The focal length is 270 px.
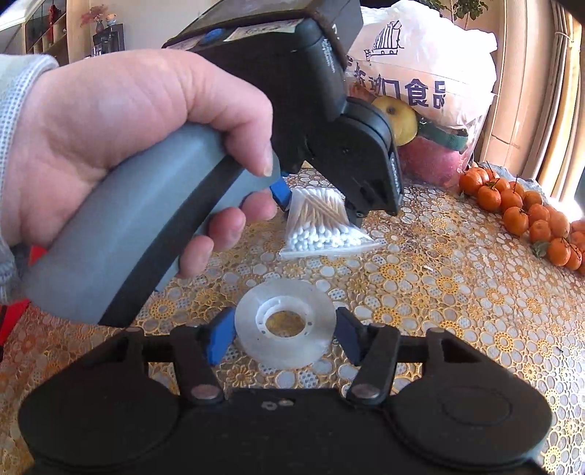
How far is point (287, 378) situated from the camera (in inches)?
5.52

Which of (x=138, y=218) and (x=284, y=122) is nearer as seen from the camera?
(x=138, y=218)

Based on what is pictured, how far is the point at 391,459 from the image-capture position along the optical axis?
0.036 metres

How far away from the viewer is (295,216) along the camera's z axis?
226 mm

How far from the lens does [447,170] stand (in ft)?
0.973

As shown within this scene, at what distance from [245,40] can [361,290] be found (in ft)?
0.556

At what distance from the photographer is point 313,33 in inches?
2.84

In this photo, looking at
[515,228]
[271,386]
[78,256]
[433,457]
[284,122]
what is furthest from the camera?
[515,228]

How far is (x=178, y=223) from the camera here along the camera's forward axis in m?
0.088

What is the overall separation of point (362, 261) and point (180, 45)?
7.65 inches

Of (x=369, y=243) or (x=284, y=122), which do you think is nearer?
(x=284, y=122)

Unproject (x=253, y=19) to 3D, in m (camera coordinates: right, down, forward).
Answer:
(-0.013, -0.090, 0.077)

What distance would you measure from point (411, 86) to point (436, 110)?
0.134 feet

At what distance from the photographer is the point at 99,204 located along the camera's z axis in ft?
0.211

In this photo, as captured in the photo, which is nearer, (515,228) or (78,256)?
(78,256)

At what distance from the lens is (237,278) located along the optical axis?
19.9 centimetres

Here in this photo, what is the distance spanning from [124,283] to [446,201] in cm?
33.7

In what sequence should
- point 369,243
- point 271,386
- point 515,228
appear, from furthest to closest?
point 515,228, point 369,243, point 271,386

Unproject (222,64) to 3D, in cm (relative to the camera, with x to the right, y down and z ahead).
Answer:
(-2.5, -7.3, 8.8)

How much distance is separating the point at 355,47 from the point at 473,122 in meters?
0.171

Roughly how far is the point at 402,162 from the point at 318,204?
0.169 metres

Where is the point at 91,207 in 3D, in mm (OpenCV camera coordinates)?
(-57, -12, 64)

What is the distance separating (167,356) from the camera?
3.31 inches
